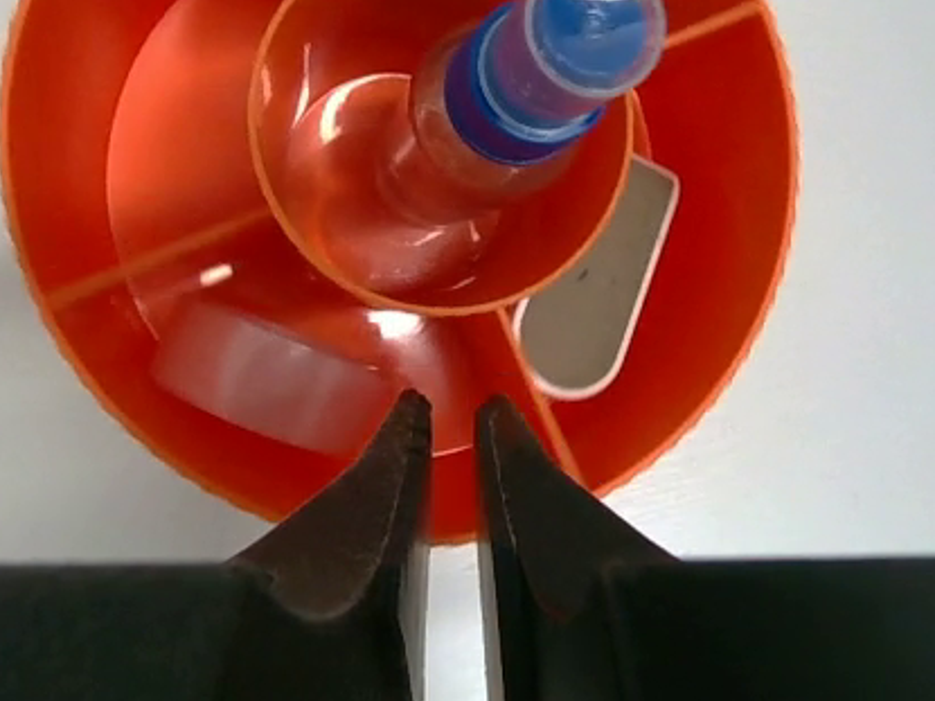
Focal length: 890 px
Query: Measure the sideways offset of the blue-capped bottle seen at (505,98) from the jaws. Report lengths in cm.
Result: Right 0.8 cm
Query: how far do I still have to push forward to be even with the blue-capped bottle seen at (505,98)
Report lengths in cm.
Result: Roughly 1.8 cm
